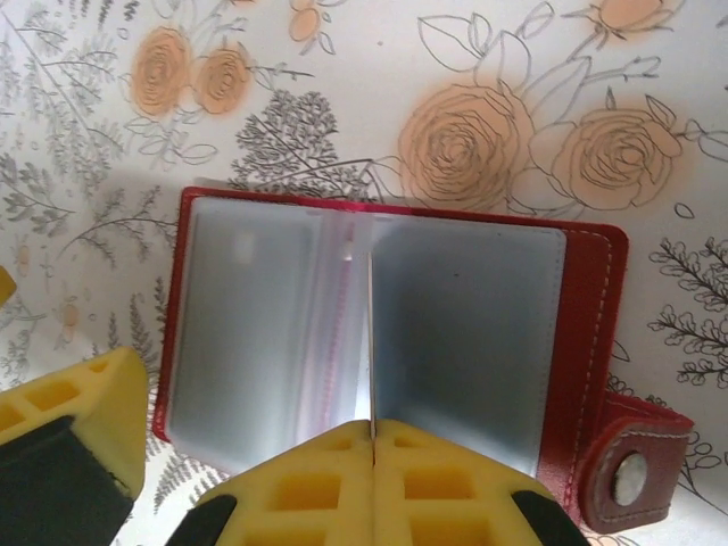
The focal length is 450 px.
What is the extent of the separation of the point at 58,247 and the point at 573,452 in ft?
0.837

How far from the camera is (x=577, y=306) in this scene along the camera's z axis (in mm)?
102

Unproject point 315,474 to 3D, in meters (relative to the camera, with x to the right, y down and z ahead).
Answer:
(-0.008, 0.032, 0.070)

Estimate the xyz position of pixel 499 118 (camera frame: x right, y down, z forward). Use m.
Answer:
(0.038, -0.044, 0.126)

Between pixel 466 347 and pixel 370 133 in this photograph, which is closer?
pixel 466 347

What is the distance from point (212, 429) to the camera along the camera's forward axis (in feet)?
0.531

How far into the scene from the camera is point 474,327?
11.2 centimetres

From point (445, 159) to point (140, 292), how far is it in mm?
149

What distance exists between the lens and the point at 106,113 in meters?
0.215

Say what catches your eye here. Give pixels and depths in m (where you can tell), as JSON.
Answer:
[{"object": "holder", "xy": [586, 340], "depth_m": 0.100}, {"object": "thin leaf", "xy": [371, 330]}]

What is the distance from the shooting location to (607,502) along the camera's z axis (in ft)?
0.284

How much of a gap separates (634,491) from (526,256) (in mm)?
54

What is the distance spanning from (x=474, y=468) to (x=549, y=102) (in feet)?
0.319

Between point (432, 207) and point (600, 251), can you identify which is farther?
point (432, 207)

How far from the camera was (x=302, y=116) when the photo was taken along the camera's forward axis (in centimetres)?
15.9

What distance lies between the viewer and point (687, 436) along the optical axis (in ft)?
0.321

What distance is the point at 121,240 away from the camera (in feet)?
0.680

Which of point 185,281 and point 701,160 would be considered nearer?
point 701,160
